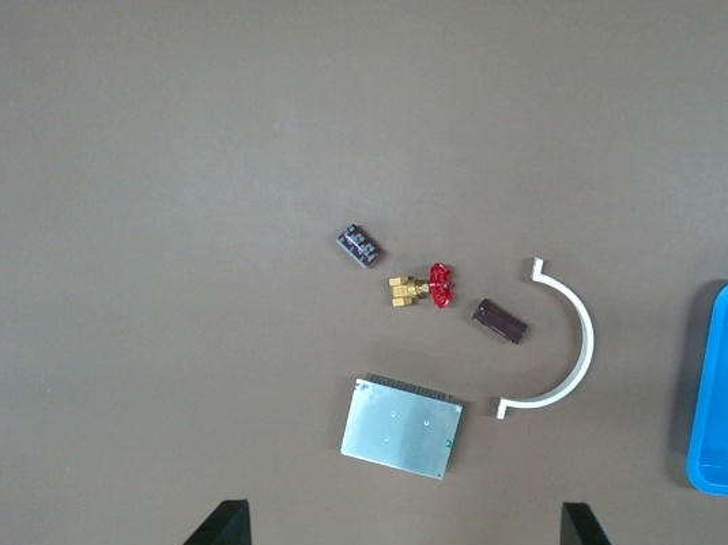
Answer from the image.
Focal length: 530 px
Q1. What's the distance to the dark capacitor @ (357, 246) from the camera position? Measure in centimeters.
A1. 61.4

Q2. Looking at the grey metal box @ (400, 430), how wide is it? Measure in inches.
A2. 5.2

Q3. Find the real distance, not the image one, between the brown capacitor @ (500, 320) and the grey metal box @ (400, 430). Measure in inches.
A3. 7.0

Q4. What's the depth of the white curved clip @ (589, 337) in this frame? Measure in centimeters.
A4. 61.8

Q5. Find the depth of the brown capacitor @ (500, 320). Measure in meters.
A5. 0.620

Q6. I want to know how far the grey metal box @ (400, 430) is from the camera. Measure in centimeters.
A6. 63.5

